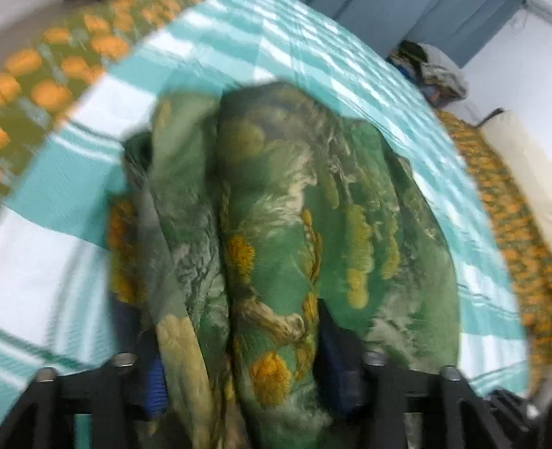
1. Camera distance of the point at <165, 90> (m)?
roughly 0.244 meters
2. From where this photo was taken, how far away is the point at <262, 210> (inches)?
roughly 4.1 inches
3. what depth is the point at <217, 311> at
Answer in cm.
roughly 9.9 centimeters
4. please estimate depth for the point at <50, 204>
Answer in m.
roughly 0.138 meters
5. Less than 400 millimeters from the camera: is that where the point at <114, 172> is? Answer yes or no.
yes
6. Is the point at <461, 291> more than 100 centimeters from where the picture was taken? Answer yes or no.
no
